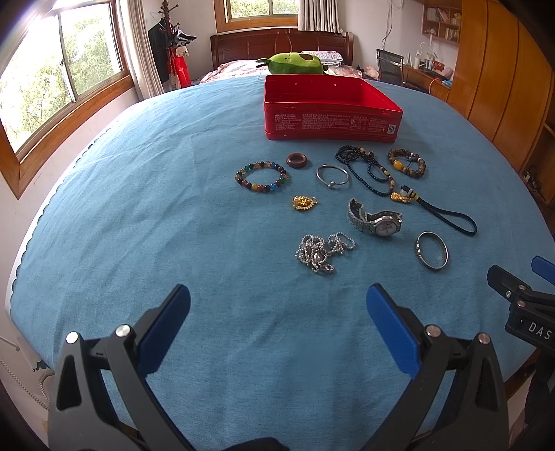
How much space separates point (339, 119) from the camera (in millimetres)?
313

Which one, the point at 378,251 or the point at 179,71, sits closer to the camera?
the point at 378,251

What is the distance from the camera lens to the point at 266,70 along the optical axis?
1.805m

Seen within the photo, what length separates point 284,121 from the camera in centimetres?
31.8

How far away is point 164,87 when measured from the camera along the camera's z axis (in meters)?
1.732

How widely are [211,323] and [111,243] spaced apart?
19.2 cm

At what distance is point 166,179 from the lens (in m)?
0.299

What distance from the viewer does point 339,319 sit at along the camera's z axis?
17.5 centimetres

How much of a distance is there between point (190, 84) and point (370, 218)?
262.2 cm

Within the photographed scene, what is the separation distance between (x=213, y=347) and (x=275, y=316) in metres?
0.063

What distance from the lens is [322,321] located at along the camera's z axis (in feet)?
0.573

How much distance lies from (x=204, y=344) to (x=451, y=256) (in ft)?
0.969

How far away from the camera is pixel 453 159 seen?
12.88 inches

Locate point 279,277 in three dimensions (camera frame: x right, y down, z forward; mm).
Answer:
(1, 46, 202)

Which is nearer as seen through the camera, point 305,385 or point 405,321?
point 405,321

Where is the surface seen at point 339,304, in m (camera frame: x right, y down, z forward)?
(0.056, 0.070, 0.183)

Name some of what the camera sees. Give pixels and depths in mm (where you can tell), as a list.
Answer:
- green plush toy (295,64): 535 mm
- metal watch (376,220): 211 mm
- red box (331,118): 313 mm
- blue cloth (139,208): 266 mm
- gold pendant (304,202): 252 mm
- wide silver bangle (430,250)

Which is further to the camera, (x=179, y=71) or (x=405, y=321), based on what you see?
(x=179, y=71)
